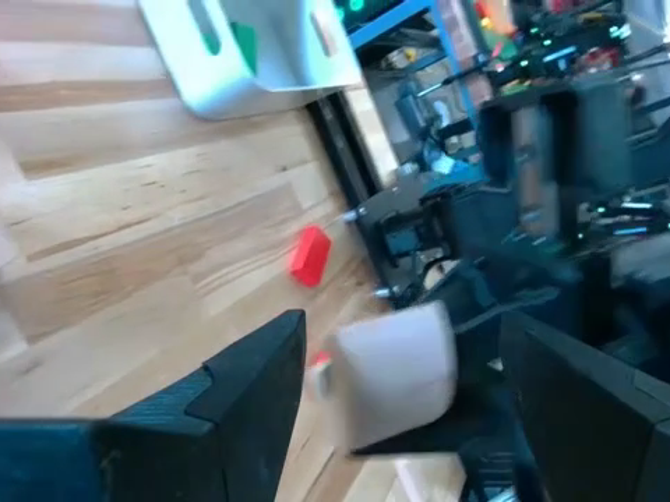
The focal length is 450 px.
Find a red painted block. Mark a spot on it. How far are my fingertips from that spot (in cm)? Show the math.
Where the fingertips would meet: pixel (411, 334), depth: about 11.0 cm
Red painted block: pixel (313, 248), depth: about 47.6 cm
Ahead = object depth - fingertip depth = 47.6 - 11.0 = 36.6 cm
Right of the fingertips: about -6.9 cm
Down from the fingertips: about -2.6 cm
Straight-line distance = sqrt(ahead^2 + right^2 + down^2) = sqrt(36.6^2 + (-6.9)^2 + (-2.6)^2) = 37.3 cm
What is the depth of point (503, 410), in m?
0.147
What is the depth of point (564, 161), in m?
0.143
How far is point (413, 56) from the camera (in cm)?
263.4
